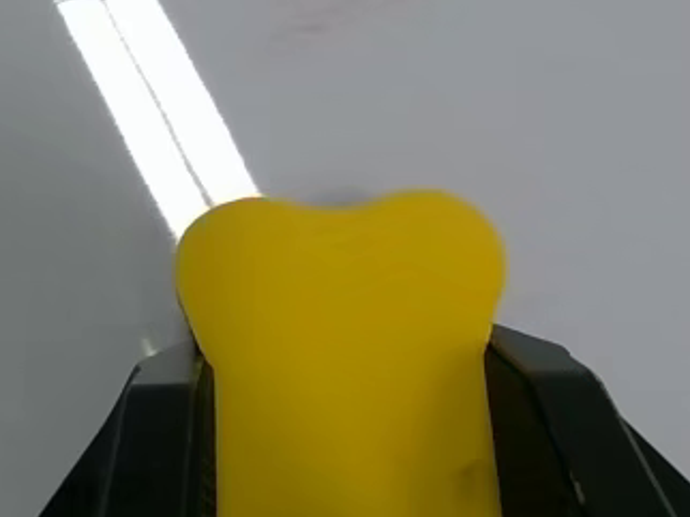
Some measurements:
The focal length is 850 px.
- Give me the range from the camera to point (564, 415).
A. 15.6 cm B. 7.6 cm
- B
- Point (5, 50) or point (403, 322), farther from camera?
A. point (403, 322) B. point (5, 50)
- B
- Let me know the depth of point (305, 299).
A. 8.9 cm B. 4.8 cm
- A
- Under 6.9 cm from the camera, point (187, 61)?
A. No B. Yes
- A
- Tell me how far into the scene point (24, 116) sits, measured from the camera.
A. 7.3 cm B. 3.3 cm C. 10.9 cm D. 4.9 cm
- C
- Measure how far point (305, 299) and point (403, 322) are from each other. Report lengths in centimetres.
- 1.1 cm
